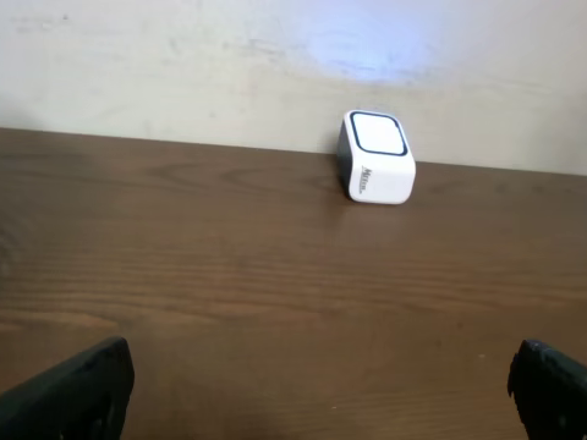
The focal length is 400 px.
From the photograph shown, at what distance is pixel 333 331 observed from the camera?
1.074ft

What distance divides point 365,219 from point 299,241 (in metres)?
0.11

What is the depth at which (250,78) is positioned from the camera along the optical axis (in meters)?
0.56

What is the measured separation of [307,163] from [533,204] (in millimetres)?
369

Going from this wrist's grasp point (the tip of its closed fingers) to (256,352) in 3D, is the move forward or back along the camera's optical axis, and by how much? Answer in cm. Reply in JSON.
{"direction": "forward", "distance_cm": 20.5}

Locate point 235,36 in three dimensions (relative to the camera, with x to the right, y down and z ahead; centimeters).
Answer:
(-7.5, -24.1, 52.4)

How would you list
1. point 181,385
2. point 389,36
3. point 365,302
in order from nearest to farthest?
1. point 181,385
2. point 365,302
3. point 389,36

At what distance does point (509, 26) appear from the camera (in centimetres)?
57.3

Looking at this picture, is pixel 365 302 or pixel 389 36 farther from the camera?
pixel 389 36

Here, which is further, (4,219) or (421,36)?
(421,36)

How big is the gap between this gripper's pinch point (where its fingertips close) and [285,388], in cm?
20.1

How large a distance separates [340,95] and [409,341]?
15.34 inches

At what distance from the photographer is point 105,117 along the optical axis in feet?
1.82

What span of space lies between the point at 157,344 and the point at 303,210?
243 mm

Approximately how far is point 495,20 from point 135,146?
55.1 cm

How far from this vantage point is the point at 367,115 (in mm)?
551

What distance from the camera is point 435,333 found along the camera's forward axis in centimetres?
34.2

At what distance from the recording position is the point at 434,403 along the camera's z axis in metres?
0.28

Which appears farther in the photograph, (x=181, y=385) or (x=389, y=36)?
(x=389, y=36)

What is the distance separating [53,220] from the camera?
39.8cm

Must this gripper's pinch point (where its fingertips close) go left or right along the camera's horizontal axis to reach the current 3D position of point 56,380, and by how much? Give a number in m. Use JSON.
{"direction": "left", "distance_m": 0.049}

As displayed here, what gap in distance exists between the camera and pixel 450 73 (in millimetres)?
598

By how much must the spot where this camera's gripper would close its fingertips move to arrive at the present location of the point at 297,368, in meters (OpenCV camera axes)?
(-0.002, 0.076, 0.198)

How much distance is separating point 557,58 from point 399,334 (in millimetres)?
564

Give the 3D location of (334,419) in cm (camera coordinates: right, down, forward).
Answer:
(2.8, 13.4, 26.3)

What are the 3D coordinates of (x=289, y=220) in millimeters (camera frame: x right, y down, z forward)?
(-4, 1, 461)

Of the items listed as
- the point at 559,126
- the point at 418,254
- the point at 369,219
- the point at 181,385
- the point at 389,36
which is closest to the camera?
the point at 181,385
